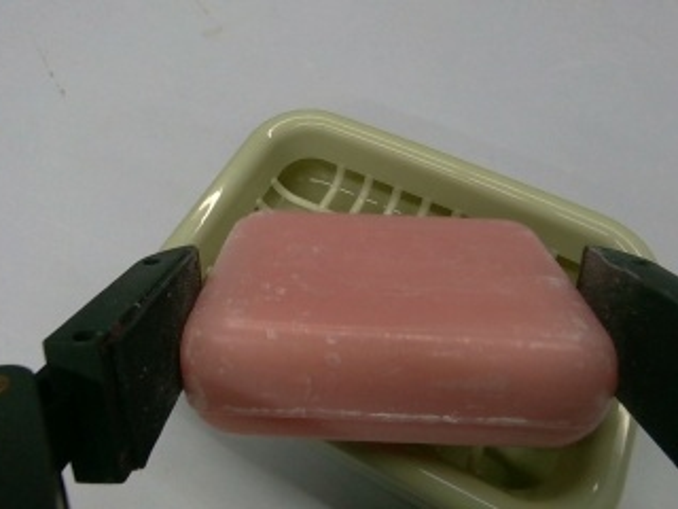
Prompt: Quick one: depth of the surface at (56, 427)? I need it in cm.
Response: 6.4 centimetres.

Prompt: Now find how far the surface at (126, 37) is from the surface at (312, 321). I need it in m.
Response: 0.204 metres.

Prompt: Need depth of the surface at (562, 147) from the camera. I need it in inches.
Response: 6.9 inches.

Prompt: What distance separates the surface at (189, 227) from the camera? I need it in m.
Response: 0.127 metres.

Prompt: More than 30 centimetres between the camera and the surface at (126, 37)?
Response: No.

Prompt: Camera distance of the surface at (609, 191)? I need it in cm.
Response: 16.4 centimetres.

